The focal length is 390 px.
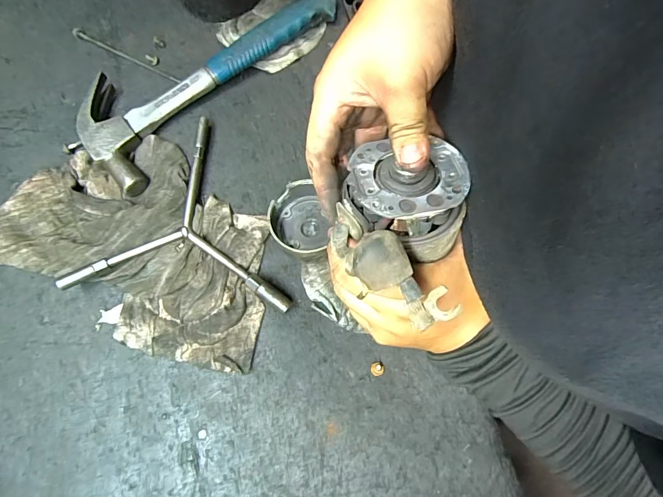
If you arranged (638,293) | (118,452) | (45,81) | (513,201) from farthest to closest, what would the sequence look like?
(45,81)
(118,452)
(513,201)
(638,293)

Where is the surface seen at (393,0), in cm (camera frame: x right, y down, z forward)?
(3.1, -12.3, 19.7)

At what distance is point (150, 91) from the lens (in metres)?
0.459

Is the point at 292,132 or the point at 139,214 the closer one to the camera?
the point at 139,214

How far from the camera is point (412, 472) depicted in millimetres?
359

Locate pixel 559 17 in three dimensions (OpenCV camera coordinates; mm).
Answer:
(84, -86, 149)

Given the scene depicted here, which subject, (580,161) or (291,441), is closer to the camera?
(580,161)

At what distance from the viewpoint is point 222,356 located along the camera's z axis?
373mm

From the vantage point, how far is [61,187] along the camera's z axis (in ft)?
1.372

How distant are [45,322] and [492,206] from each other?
0.430 meters

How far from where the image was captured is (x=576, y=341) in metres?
0.168

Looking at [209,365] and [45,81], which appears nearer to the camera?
[209,365]

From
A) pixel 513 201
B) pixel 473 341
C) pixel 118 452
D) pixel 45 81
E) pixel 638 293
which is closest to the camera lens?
pixel 638 293

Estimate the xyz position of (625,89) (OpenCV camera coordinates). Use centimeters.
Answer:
(9.9, -5.4, 13.6)

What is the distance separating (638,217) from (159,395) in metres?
0.393

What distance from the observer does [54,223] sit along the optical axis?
1.337 ft

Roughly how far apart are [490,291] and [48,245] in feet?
1.405

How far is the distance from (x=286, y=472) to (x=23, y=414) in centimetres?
26.2

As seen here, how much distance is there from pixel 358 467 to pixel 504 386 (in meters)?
0.174

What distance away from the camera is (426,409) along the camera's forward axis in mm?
378

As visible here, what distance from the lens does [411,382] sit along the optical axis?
0.388m

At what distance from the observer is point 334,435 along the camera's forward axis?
0.369m

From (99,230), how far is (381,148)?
32.1cm
